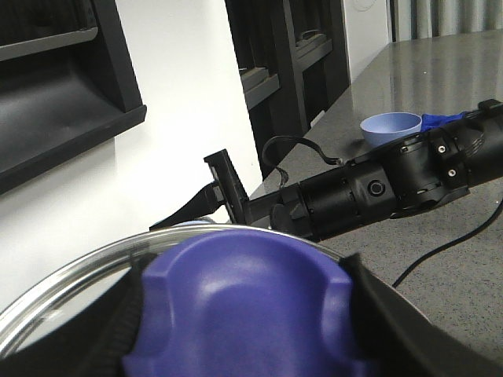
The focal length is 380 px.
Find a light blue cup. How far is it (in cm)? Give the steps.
Location: (381, 129)
Edges: (363, 135), (419, 115)
Apparent size = √((419 − 363)² + (135 − 115)²) = 59 px
Physical size ≈ 14.5 cm
Distance = focal length × physical size / apparent size = 380 × 14.5 / 59 = 93.4 cm
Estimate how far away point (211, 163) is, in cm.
35.9
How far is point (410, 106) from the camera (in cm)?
122.9
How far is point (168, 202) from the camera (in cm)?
68.0
